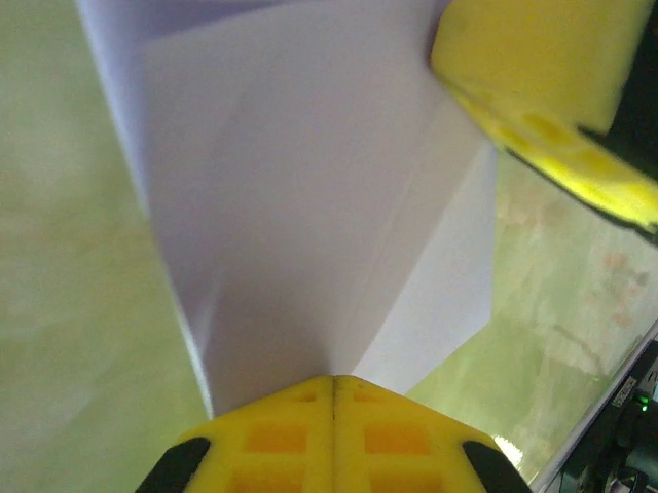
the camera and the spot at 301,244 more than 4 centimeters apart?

yes

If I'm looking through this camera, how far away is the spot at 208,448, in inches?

2.4

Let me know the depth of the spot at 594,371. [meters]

0.262

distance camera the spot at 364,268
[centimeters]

9.3

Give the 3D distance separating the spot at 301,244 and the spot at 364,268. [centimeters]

2.0

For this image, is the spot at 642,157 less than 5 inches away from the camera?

yes

